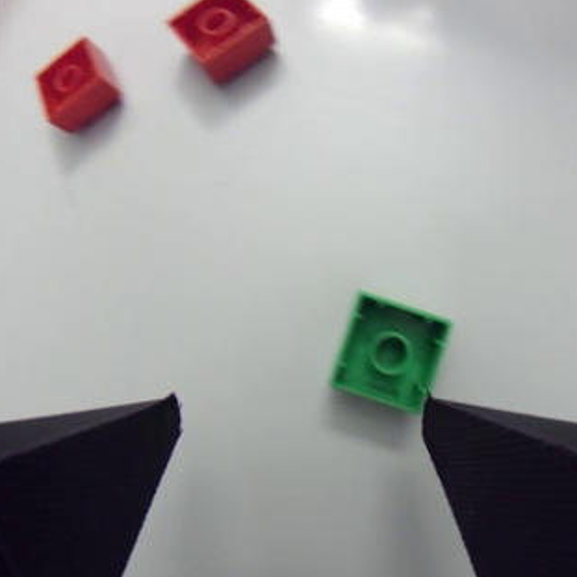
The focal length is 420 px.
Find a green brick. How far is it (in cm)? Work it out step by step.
Position in the image: (394, 346)
Edge pixels: (375, 399), (406, 306)
Size in pixels = sqrt((406 - 375)**2 + (399 - 306)**2) = 98 px
Actual size ~ 3.5 cm
Distance = focal length * actual size / size in pixels = 420 * 3.5 / 98 = 15.0 cm
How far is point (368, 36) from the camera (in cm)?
15.1
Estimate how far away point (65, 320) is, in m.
0.17
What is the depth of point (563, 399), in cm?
14.1
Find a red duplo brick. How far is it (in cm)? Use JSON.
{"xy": [76, 80], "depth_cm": 14.7}
